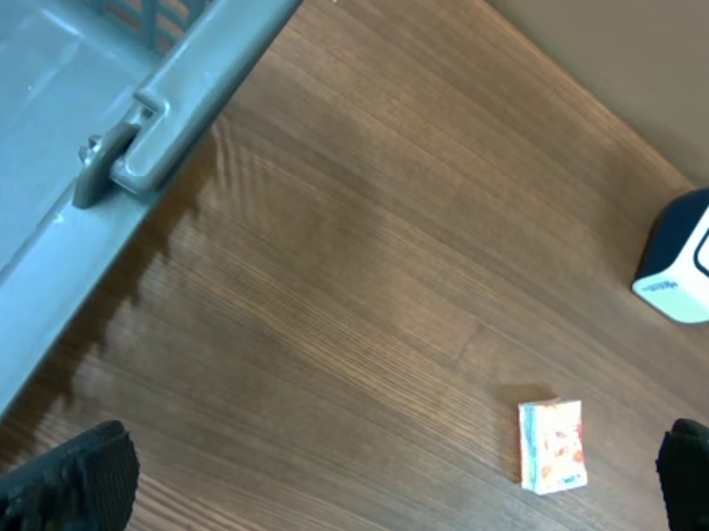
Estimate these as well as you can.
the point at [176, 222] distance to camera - 40 centimetres
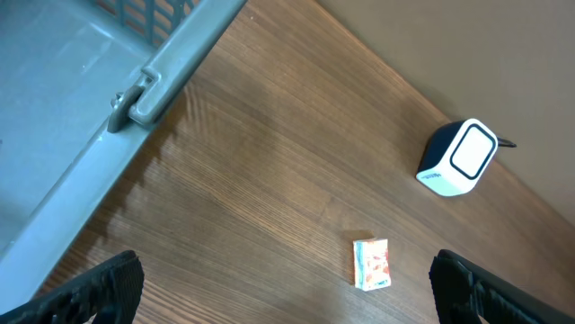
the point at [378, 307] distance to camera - 47 centimetres
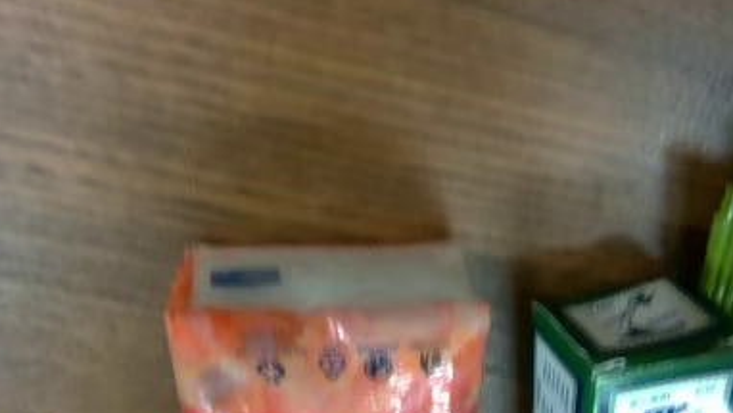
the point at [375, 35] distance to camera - 11 centimetres
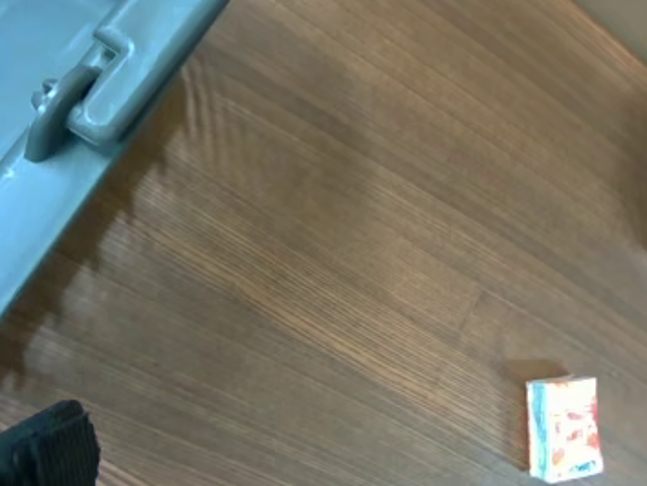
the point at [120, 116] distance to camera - 20 centimetres
